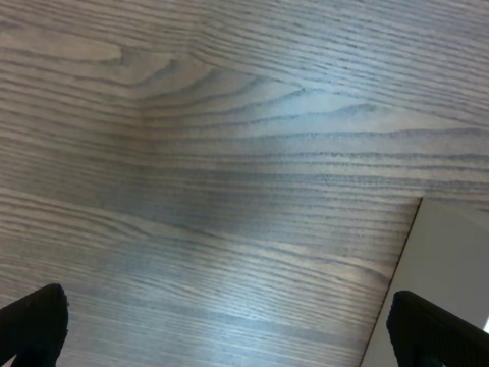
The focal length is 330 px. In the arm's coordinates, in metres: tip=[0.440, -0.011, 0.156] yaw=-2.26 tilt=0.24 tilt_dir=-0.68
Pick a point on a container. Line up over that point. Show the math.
Container: at (449, 254)
Where the gripper would land: (230, 183)
Error right in the picture ≈ 0.143 m
Error up in the picture ≈ -0.034 m
Picture right, in the arm's axes = (cos(yaw), sin(yaw)) = (cos(-2.26), sin(-2.26)) = (-0.636, -0.772)
Picture up, in the arm's axes = (-sin(yaw), cos(yaw)) = (0.772, -0.636)
Move = error right * picture right + error up * picture up = 0.143 * (-0.636, -0.772) + (-0.034) * (0.772, -0.636) = (-0.117, -0.089) m
Target = tip + move = (0.440, -0.011) + (-0.117, -0.089) = (0.323, -0.100) m
Length of the move = sqrt((-0.117)^2 + (-0.089)^2) = 0.147 m
Lined up to begin with (within 0.02 m)? 0.147 >= 0.02, so no
